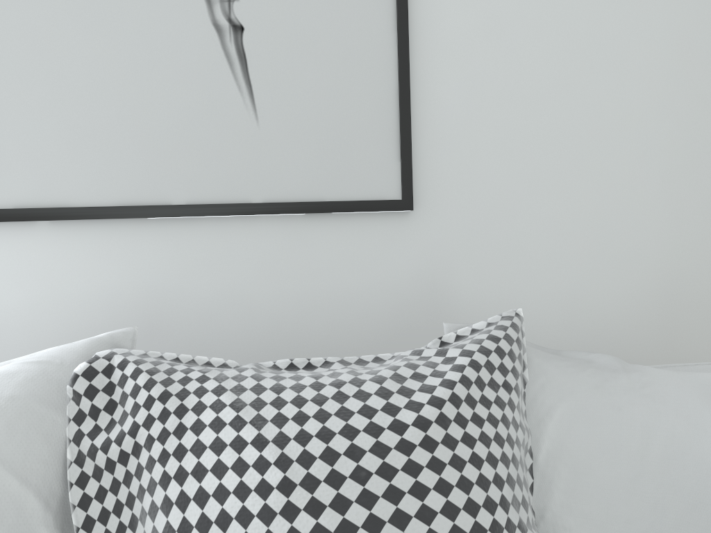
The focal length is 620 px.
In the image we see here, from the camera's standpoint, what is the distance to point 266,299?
1050 millimetres

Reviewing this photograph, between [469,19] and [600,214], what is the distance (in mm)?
450

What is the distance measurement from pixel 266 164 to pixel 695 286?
909 millimetres

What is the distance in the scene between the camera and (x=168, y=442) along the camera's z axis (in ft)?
1.97

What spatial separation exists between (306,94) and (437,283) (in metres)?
0.41

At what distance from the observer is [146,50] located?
97 centimetres

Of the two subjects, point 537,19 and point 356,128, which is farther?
point 537,19

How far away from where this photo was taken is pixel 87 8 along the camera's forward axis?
3.10 ft

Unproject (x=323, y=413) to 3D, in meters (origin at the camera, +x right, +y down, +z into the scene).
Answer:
(-0.03, 0.15, 0.61)

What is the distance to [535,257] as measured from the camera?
1175 millimetres

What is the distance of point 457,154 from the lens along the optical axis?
1122mm

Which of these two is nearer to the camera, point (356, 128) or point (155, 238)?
point (155, 238)

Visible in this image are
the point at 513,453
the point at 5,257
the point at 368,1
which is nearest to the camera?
the point at 513,453

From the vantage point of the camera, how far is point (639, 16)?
3.94ft

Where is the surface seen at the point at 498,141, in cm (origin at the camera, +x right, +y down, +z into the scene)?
(26, -23, 114)

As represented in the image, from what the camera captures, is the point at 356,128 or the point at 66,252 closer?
the point at 66,252

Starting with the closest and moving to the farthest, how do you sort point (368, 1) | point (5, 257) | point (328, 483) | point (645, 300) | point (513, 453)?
1. point (328, 483)
2. point (513, 453)
3. point (5, 257)
4. point (368, 1)
5. point (645, 300)

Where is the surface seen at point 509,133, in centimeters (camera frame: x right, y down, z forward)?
(29, -25, 115)

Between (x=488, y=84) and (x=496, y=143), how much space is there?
108 millimetres

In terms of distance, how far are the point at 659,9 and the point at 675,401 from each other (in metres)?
0.85

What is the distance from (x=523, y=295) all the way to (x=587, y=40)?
0.50 meters

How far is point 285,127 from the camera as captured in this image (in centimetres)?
103

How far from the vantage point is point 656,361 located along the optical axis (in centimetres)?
126
